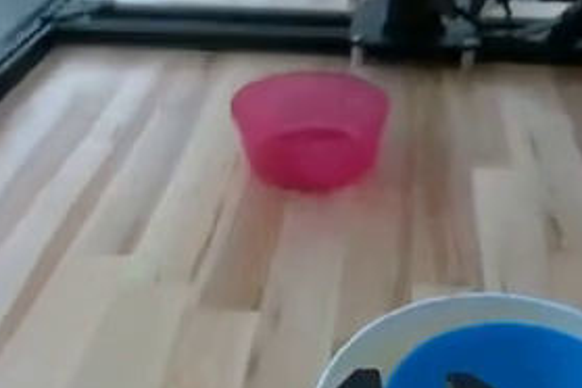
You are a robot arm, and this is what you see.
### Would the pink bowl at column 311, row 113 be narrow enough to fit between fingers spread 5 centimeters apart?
no

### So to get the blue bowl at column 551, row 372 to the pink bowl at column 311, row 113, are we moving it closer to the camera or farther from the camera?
farther

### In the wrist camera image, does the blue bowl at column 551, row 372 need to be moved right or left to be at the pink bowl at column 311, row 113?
left

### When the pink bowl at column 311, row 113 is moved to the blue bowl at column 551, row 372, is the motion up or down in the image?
down

